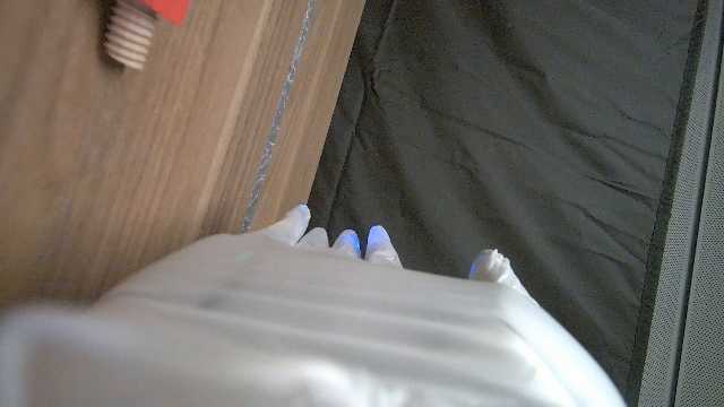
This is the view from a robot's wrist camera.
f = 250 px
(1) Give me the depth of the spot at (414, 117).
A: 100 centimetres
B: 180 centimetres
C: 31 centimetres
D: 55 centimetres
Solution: D: 55 centimetres
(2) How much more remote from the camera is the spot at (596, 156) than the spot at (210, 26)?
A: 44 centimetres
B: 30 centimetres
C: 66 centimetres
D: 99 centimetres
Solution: A: 44 centimetres
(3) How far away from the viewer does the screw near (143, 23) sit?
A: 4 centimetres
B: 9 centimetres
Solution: B: 9 centimetres
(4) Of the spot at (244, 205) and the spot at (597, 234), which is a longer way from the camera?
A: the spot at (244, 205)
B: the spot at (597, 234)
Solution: B: the spot at (597, 234)
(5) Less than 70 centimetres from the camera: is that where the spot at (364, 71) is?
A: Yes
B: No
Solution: A: Yes
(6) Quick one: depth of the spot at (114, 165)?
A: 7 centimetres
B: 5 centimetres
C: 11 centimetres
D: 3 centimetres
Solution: C: 11 centimetres
